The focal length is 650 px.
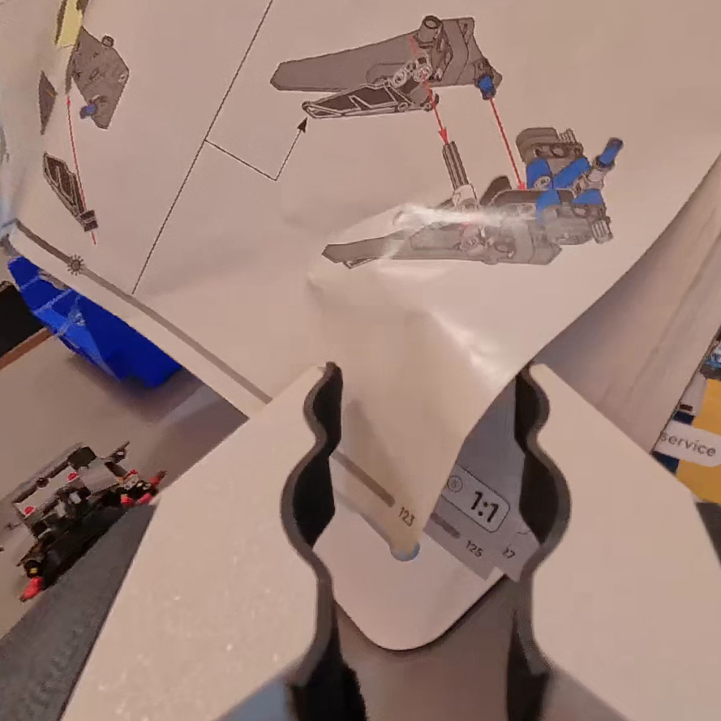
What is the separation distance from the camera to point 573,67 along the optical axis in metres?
0.152

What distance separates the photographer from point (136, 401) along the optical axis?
1.947 ft

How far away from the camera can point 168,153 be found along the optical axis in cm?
20.6

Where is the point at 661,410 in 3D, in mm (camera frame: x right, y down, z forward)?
(70, 12, 144)

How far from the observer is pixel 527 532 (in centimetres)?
16.0

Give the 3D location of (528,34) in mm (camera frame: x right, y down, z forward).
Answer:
(41, -75, 159)

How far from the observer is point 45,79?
0.310 m

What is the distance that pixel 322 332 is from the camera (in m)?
0.170

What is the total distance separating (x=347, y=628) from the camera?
1.046ft

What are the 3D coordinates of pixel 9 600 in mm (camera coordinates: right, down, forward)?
(-232, 165, 451)

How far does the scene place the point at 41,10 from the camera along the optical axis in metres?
0.368

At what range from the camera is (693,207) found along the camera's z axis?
0.456 feet

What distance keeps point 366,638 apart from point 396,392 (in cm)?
20.8
